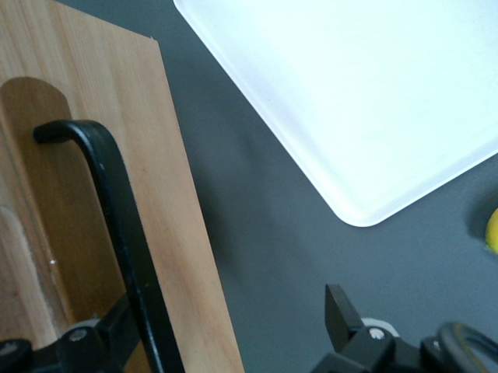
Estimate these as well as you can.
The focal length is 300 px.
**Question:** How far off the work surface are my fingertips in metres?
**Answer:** 0.230 m

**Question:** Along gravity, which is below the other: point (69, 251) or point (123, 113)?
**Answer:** Point (123, 113)

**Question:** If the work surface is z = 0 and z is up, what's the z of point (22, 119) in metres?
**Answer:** 0.272 m

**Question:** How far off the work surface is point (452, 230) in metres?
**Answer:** 0.000 m

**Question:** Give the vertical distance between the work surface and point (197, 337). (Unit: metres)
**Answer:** 0.214 m

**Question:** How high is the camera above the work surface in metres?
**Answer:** 0.354 m

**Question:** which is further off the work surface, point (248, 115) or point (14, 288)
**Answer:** Point (14, 288)

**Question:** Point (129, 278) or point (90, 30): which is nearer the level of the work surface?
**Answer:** Point (90, 30)

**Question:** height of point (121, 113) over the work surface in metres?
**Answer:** 0.211 m

